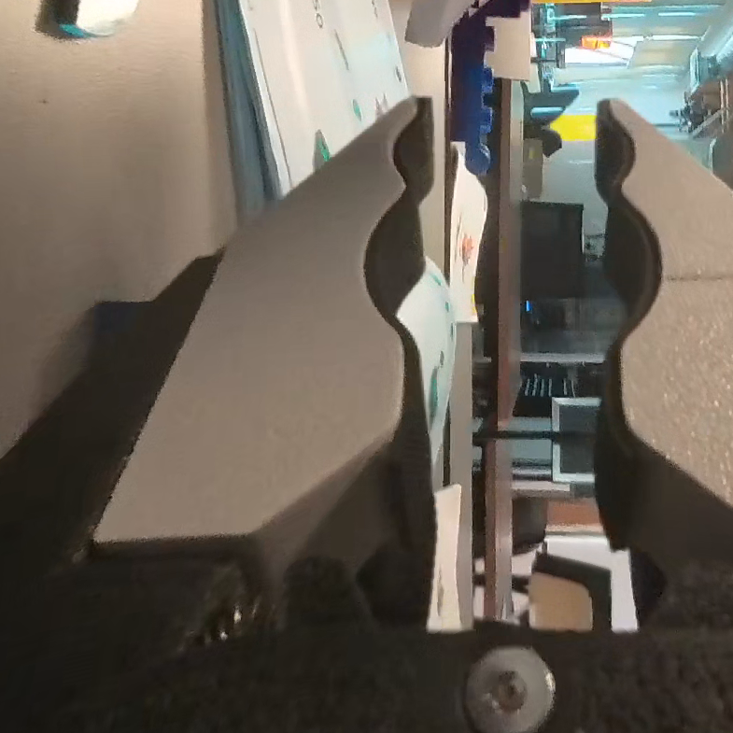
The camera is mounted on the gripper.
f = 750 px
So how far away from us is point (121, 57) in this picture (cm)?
~13.9 cm
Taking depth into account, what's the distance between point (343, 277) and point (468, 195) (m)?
~0.530 m
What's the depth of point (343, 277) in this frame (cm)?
~9.4 cm
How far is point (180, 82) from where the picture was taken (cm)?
~16.0 cm
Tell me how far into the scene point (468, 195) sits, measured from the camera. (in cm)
~60.0 cm
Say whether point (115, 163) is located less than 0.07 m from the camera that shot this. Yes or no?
no
